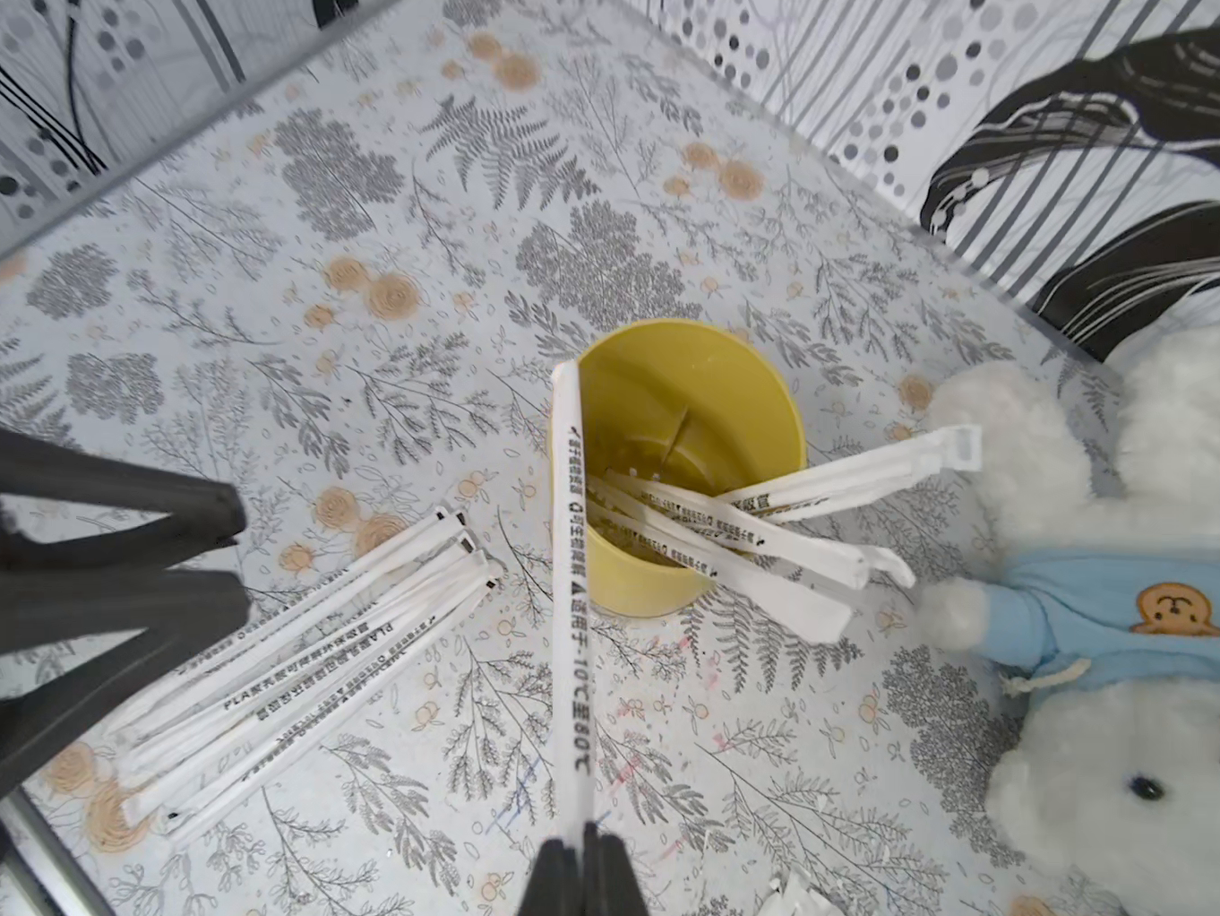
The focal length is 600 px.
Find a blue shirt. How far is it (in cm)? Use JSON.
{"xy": [1200, 617], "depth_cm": 32.0}
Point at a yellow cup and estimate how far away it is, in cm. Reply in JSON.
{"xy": [669, 371], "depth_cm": 31.1}
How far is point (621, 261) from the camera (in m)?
0.480
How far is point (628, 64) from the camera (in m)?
0.542
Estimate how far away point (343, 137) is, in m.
0.498
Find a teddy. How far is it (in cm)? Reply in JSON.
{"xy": [1153, 785], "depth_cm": 30.3}
